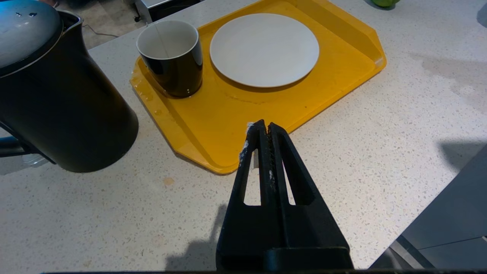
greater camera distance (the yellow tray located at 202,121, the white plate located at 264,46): the white plate
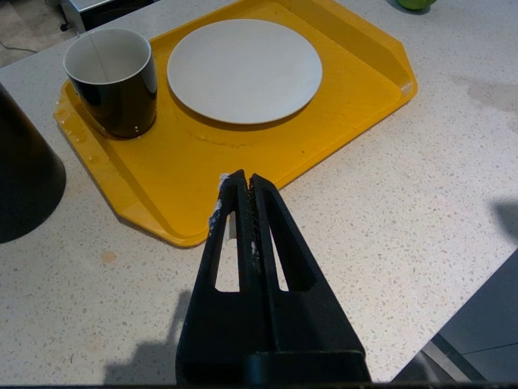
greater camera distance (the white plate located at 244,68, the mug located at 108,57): the white plate
